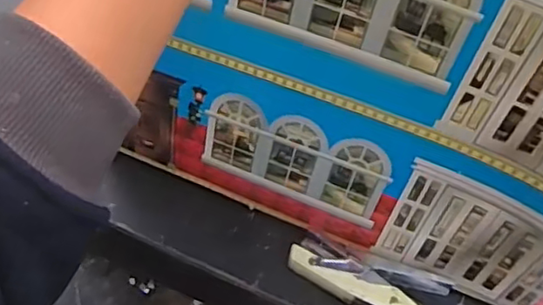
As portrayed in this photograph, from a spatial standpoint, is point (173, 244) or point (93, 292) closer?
point (173, 244)

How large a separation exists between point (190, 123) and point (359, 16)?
0.704ft

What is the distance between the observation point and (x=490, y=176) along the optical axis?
52.6 centimetres

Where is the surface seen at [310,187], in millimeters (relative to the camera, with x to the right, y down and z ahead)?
(38, 35, 613)

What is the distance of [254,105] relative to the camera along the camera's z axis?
0.57 m

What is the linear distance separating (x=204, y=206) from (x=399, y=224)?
0.21m

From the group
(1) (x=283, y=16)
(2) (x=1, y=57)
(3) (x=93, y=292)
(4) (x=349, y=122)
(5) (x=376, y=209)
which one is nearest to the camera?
(2) (x=1, y=57)

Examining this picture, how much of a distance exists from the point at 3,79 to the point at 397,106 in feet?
1.10

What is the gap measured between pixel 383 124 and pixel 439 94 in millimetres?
60

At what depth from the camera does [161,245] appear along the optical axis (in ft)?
2.13

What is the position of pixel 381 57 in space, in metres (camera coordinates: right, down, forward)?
(0.083, -0.073, 0.487)

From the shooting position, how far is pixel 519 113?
0.47 meters

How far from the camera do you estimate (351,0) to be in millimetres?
462

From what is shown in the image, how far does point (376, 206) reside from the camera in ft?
1.98

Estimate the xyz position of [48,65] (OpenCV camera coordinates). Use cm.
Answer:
(-9.6, -3.7, 26.1)

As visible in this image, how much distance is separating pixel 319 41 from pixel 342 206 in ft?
0.61

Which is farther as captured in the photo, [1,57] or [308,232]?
[308,232]

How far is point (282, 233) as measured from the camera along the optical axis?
2.170ft

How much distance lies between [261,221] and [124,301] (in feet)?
1.79

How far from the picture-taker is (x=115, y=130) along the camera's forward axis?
290 mm

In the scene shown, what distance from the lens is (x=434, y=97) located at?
0.50m

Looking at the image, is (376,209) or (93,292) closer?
(376,209)

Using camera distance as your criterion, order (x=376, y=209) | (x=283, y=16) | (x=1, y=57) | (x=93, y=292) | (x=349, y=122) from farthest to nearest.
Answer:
(x=93, y=292)
(x=376, y=209)
(x=349, y=122)
(x=283, y=16)
(x=1, y=57)
